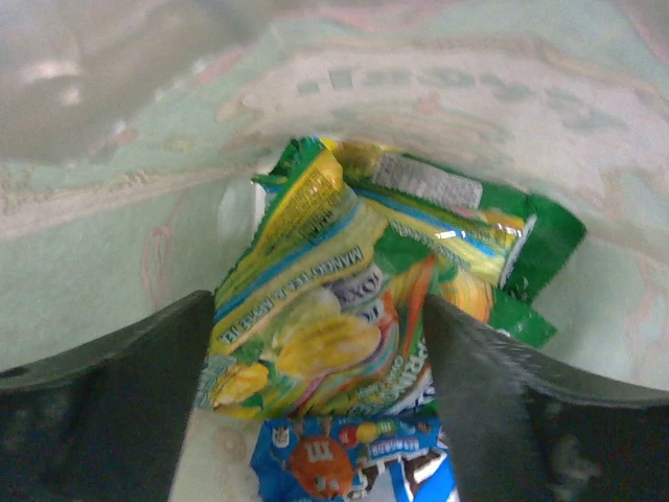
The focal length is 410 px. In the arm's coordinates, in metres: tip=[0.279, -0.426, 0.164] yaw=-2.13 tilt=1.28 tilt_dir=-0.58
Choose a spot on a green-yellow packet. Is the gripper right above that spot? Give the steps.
Green-yellow packet: pixel (313, 282)
Spot straight below the gripper: (333, 322)
Error right in the image: about -0.009 m
Error up in the image: about 0.013 m
Image right, in the arm's axes = (cos(yaw), sin(yaw)) = (cos(-2.13), sin(-2.13)) = (-0.531, -0.848)
Image up, in the arm's axes = (-sin(yaw), cos(yaw)) = (0.848, -0.531)
Move = error right * image right + error up * image up = -0.009 * (-0.531, -0.848) + 0.013 * (0.848, -0.531) = (0.016, 0.001) m
Goal = tip + move = (0.279, -0.426) + (0.016, 0.001) = (0.295, -0.425) m
Length of the move = sqrt(0.016^2 + 0.001^2) = 0.016 m
Lined up (within 0.02 m)? 0.016 < 0.02, so yes
